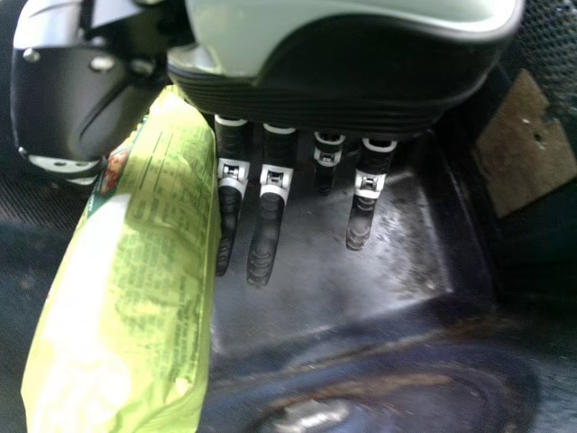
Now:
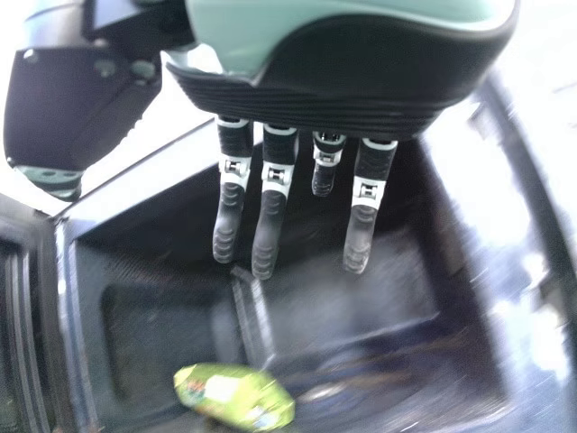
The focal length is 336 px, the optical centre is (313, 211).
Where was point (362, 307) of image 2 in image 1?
[350, 277]
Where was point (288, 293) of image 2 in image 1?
[243, 259]
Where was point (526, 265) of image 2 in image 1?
out of view
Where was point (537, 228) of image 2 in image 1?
out of view
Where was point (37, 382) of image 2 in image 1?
out of view
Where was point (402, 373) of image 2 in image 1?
[433, 373]
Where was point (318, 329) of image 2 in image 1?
[285, 310]
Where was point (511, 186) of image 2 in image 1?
out of view
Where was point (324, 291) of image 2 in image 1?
[294, 256]
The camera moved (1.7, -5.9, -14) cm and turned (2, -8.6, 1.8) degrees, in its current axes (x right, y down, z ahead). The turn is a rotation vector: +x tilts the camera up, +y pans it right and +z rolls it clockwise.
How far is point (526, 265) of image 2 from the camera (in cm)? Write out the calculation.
Match in image 1: out of view, so can't triangulate
Depth: about 13.5 cm
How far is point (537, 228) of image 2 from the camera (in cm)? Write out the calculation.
Match in image 1: out of view, so can't triangulate
Depth: about 13.1 cm
